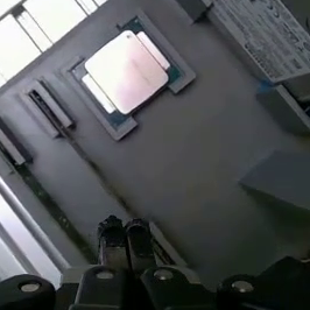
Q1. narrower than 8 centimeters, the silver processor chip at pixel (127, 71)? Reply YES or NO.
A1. YES

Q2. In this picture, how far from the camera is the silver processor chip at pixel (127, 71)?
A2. I'd say 11.1 inches.

